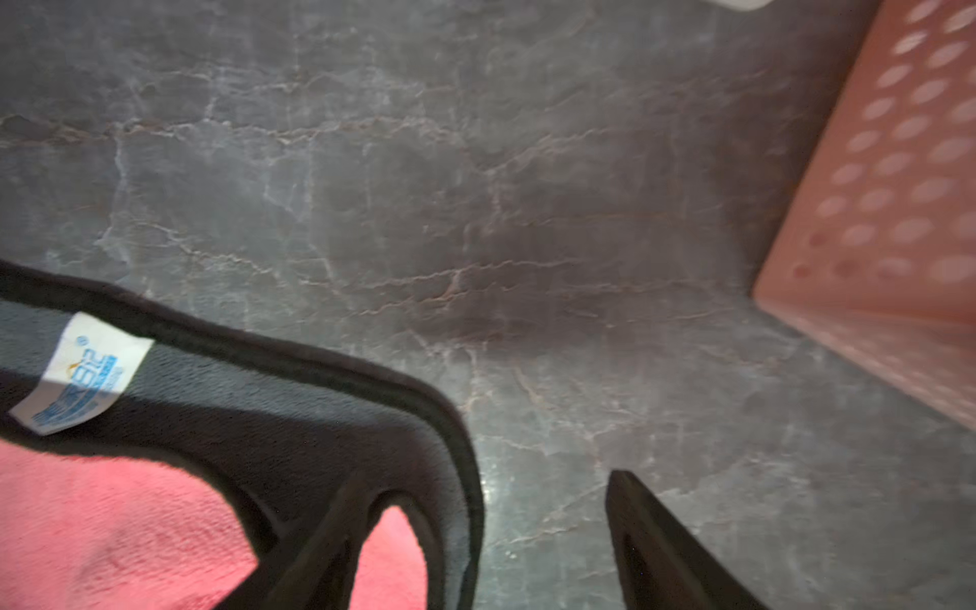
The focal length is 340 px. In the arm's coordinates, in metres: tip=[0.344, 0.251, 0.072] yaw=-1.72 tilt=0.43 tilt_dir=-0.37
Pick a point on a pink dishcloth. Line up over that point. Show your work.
Pink dishcloth: at (120, 532)
Going straight down, the gripper lands at: (470, 413)
Gap right in the picture ≈ -0.142 m
Gap up in the picture ≈ -0.040 m
Picture right, in the arm's axes = (cos(yaw), sin(yaw)) = (cos(-1.72), sin(-1.72)) = (-0.149, -0.989)
Picture up, in the arm's axes = (-sin(yaw), cos(yaw)) = (0.989, -0.149)
Move = gap right × picture right + gap up × picture up = -0.142 × (-0.149, -0.989) + (-0.040) × (0.989, -0.149) = (-0.018, 0.146) m
Target = tip + move = (0.344, 0.251) + (-0.018, 0.146) = (0.326, 0.397) m
Length of the move = √((-0.018)² + 0.146²) = 0.147 m
Lined up before moving (within 0.02 m)? 0.147 ≥ 0.02, so no
